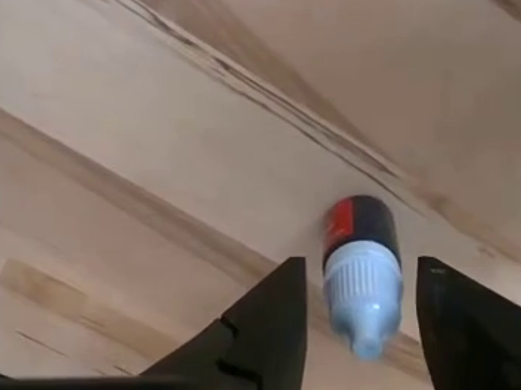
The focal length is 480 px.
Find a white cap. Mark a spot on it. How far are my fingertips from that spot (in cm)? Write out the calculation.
Where the fingertips would meet: at (367, 275), depth ~ 10.9 cm
White cap: at (363, 271), depth ~ 10.1 cm
Forward = object depth - fingertip depth = 10.1 - 10.9 = -0.8 cm
Right of the fingertips ~ -0.1 cm
Down from the fingertips ~ -0.2 cm
Total distance = sqrt(forward**2 + right**2 + down**2) = sqrt((-0.8)**2 + (-0.1)**2 + (-0.2)**2) = 0.8 cm
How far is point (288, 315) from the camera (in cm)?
7.7
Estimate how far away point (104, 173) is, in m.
0.13
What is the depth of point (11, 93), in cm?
12.2
